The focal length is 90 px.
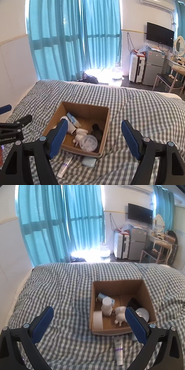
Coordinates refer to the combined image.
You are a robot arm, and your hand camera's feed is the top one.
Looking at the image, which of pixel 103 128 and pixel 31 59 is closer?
pixel 103 128

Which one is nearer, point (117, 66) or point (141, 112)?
point (141, 112)

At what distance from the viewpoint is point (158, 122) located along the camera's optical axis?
29.4 cm

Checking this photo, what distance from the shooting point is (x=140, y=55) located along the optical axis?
1.565 metres

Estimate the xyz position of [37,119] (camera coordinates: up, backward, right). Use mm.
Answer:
(-155, -453, -324)

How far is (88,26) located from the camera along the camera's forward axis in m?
1.887

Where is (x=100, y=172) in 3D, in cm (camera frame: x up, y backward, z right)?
(-27.3, -22.9, 2.5)

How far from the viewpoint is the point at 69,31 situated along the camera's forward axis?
1414mm

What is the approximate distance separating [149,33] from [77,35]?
1614 mm

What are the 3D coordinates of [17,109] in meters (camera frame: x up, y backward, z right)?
(-0.110, -0.464, -0.505)

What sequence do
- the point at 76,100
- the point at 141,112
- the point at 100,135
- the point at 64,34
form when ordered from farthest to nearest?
the point at 64,34 > the point at 76,100 > the point at 141,112 > the point at 100,135

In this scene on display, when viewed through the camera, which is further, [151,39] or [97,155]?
[151,39]

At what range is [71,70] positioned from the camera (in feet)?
5.790

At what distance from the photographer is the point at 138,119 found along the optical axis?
1.166ft

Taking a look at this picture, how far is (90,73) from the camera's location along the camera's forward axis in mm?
2294

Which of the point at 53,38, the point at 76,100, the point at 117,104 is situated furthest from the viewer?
the point at 53,38

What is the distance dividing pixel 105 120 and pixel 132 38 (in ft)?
6.874

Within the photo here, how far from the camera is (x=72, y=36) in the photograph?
153.6cm

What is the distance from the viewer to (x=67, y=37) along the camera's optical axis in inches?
55.96

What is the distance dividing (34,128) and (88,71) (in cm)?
215.0

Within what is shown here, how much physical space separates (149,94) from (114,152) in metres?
0.361

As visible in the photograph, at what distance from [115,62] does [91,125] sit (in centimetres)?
218.8

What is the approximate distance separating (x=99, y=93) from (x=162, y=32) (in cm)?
216.9
